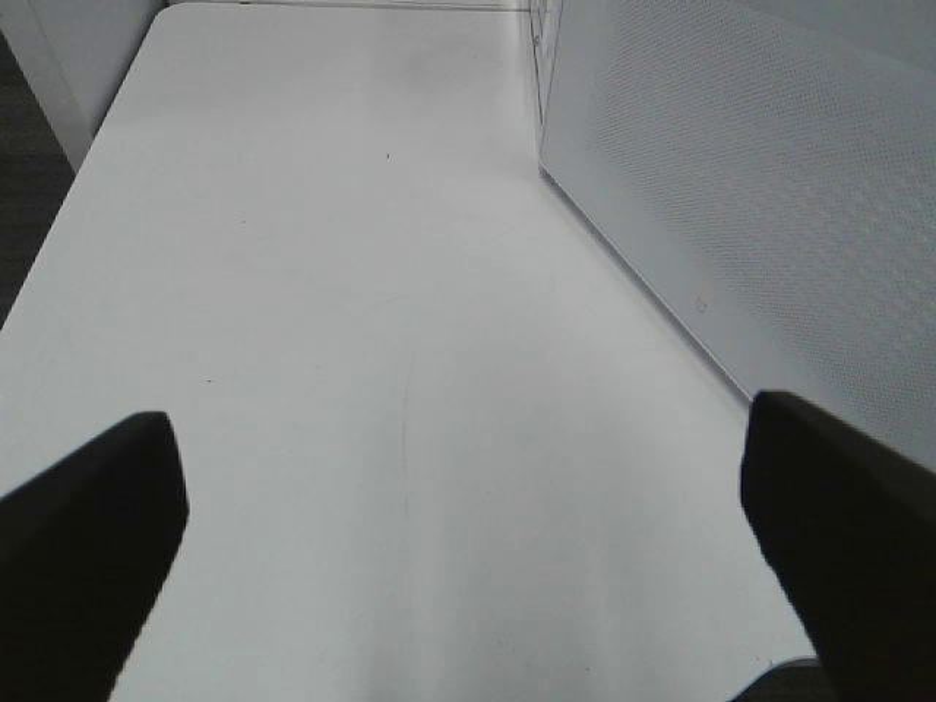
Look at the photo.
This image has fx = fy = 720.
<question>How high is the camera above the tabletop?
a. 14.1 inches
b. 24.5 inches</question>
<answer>a</answer>
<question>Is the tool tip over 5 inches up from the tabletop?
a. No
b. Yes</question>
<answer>b</answer>
